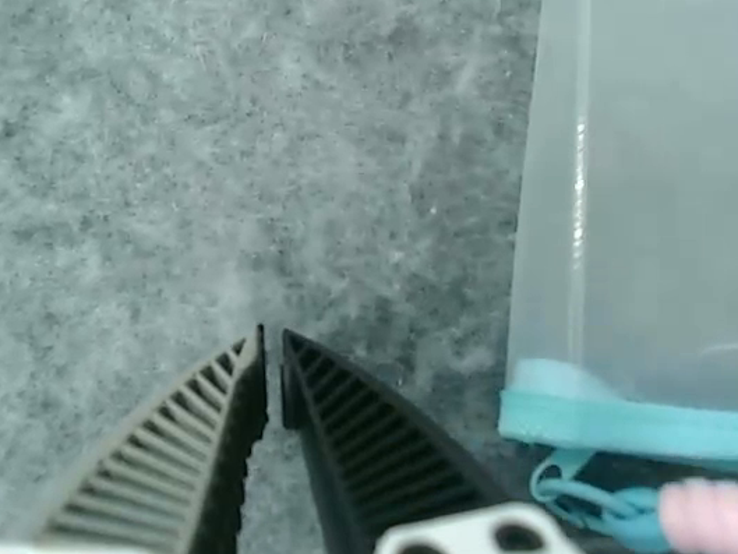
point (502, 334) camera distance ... 6 inches
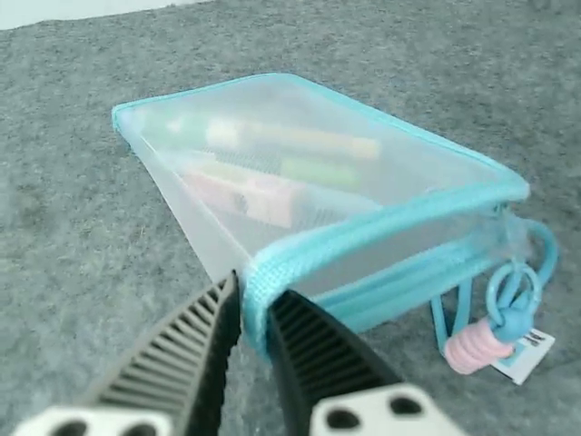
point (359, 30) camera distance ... 14 inches
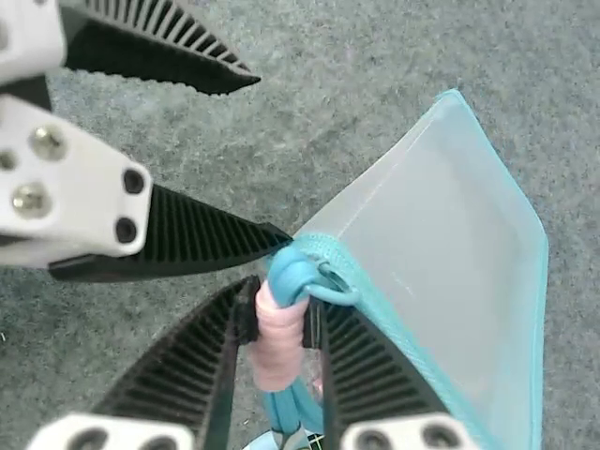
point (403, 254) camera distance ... 11 inches
